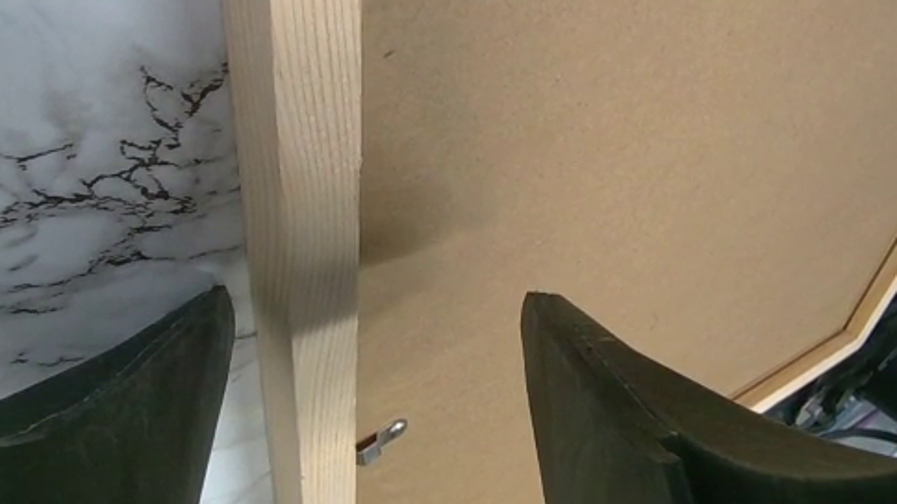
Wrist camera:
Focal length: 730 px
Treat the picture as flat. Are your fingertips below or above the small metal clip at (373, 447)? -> above
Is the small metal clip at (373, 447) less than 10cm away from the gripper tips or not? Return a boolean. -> true
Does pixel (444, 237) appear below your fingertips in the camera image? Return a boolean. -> false
